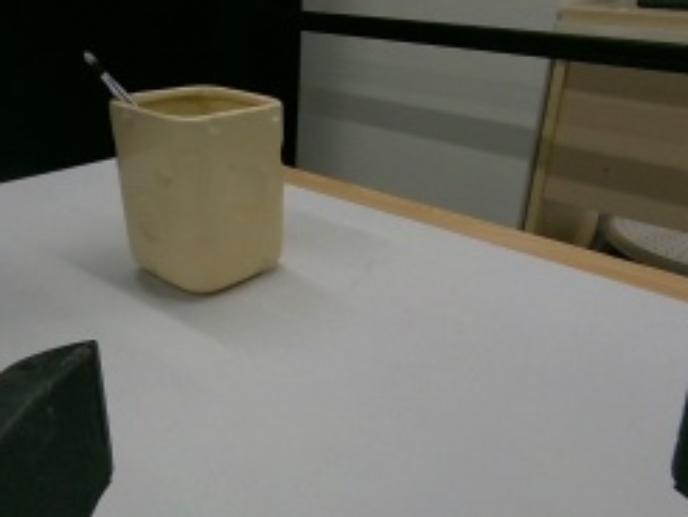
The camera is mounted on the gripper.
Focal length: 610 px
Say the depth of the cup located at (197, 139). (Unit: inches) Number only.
12.8
